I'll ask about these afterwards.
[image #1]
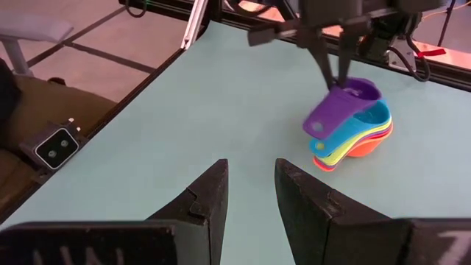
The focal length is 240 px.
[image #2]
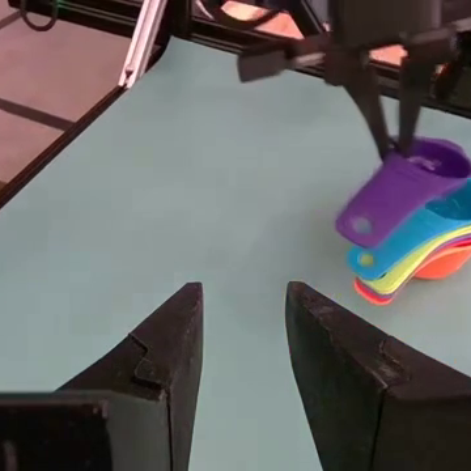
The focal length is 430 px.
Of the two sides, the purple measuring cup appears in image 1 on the right.
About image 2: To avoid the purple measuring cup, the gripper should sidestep left.
